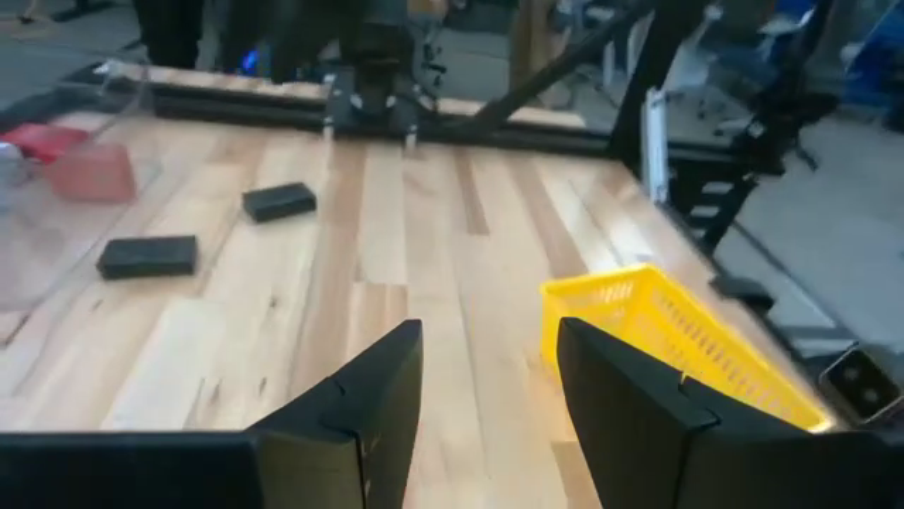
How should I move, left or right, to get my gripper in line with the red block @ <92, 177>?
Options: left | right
left
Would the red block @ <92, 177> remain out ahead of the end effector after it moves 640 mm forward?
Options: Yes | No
No
